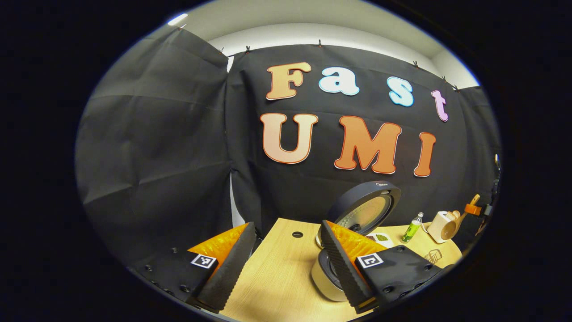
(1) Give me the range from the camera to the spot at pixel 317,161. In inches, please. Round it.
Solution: Approx. 30 inches
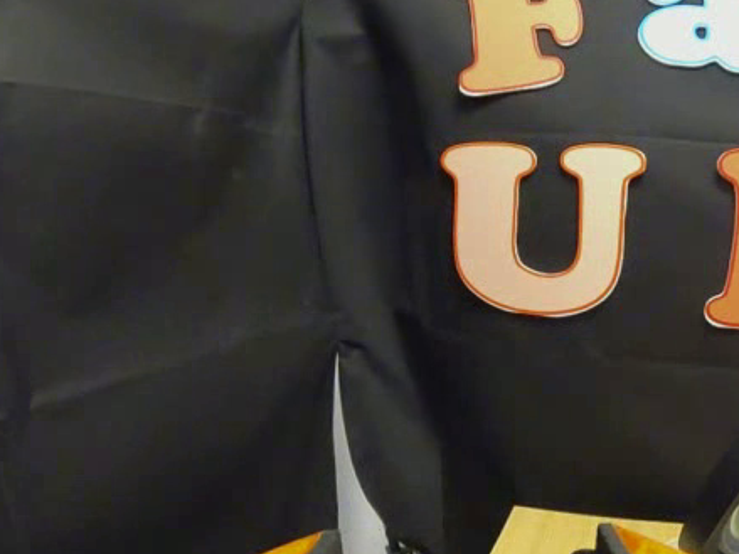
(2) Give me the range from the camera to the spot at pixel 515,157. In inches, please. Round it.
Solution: Approx. 33 inches
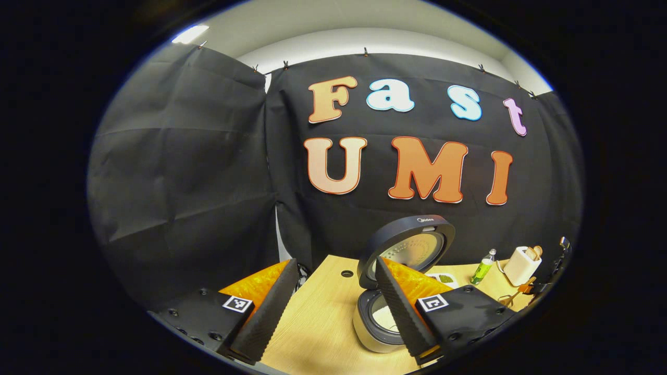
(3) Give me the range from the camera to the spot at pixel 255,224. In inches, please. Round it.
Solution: Approx. 33 inches
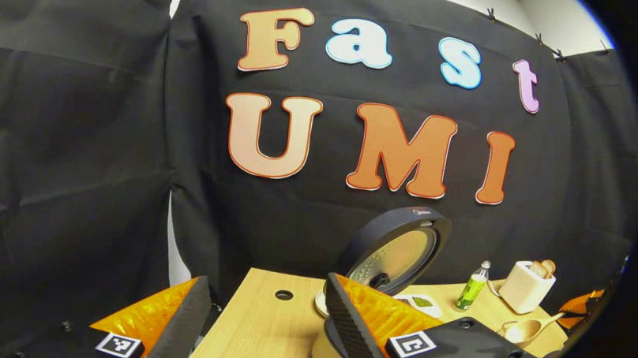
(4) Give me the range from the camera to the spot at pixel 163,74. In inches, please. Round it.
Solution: Approx. 31 inches
